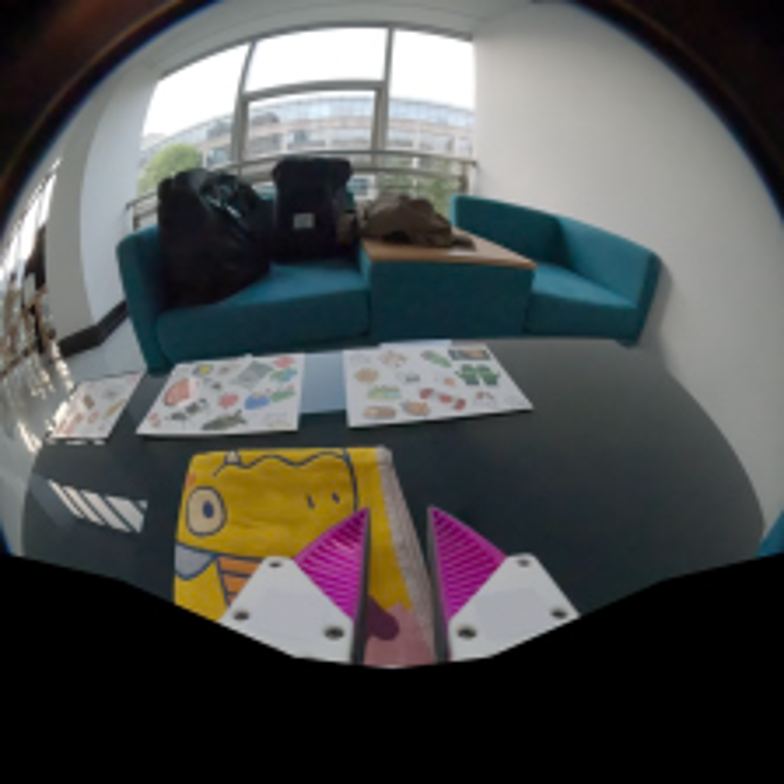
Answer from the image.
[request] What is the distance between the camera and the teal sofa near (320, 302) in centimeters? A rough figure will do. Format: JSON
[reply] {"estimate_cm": 70}
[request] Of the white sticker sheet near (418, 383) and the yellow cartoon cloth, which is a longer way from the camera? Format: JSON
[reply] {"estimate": "white sticker sheet"}
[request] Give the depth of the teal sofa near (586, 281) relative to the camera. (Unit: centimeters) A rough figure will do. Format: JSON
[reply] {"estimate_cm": 106}
